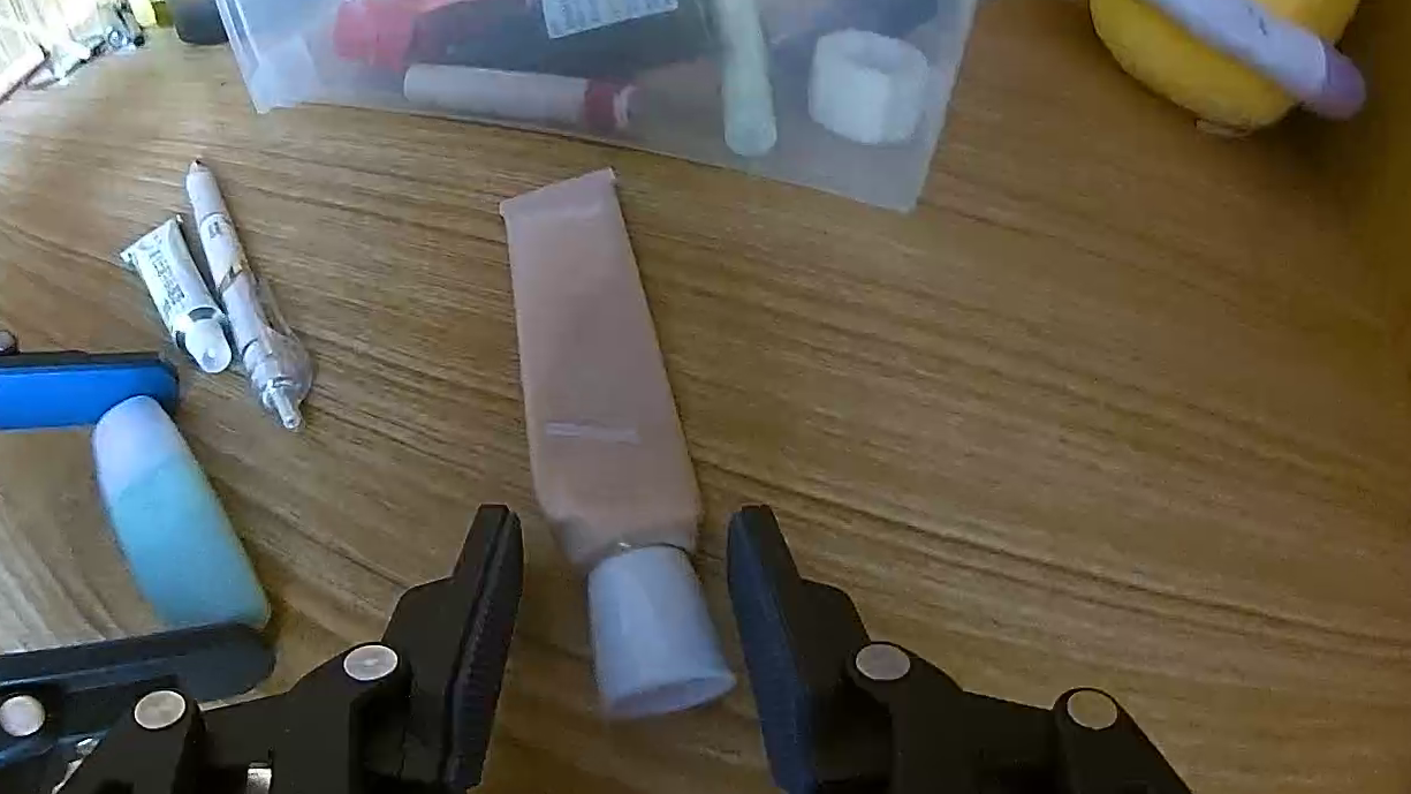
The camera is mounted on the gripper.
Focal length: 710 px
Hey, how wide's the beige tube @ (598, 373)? Edge to edge, the beige tube @ (598, 373) spans 3 cm.
